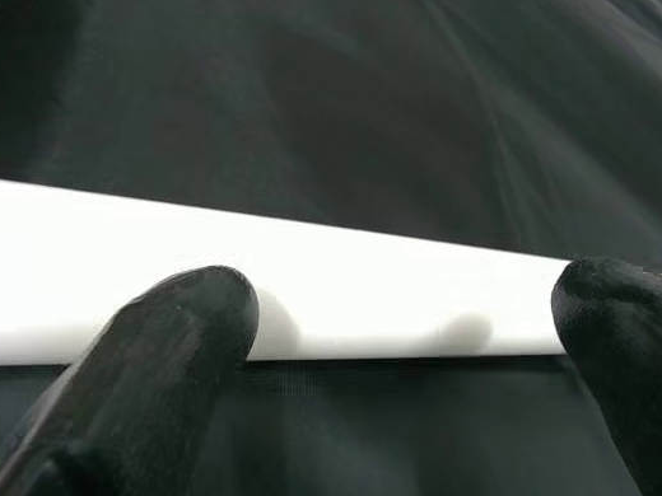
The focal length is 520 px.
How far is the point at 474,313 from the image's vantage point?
0.138 meters

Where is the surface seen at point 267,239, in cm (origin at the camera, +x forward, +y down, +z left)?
(12.4, -0.2, 1.5)

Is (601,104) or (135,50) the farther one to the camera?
(601,104)

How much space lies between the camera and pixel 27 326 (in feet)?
0.321

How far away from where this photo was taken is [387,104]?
0.688 feet

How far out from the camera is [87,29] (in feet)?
0.565

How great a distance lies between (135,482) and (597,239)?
0.657 feet

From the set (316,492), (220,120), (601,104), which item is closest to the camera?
(316,492)

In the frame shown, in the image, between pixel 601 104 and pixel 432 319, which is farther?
pixel 601 104

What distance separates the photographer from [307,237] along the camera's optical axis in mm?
129

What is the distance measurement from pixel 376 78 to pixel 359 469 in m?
0.160

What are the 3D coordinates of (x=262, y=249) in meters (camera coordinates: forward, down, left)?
(0.122, 0.001, 0.016)

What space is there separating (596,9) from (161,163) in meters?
0.378

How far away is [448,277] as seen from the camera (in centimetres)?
13.9

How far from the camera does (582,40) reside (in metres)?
0.330

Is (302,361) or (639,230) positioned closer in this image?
(302,361)

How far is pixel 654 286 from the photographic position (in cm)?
7.4

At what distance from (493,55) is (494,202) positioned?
11.9 cm

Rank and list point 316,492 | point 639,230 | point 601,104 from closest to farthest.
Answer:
point 316,492
point 639,230
point 601,104

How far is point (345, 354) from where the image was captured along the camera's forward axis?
131 millimetres

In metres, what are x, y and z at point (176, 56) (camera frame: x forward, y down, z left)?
(0.179, -0.065, 0.053)

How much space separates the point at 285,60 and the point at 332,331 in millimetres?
122

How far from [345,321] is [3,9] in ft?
0.473
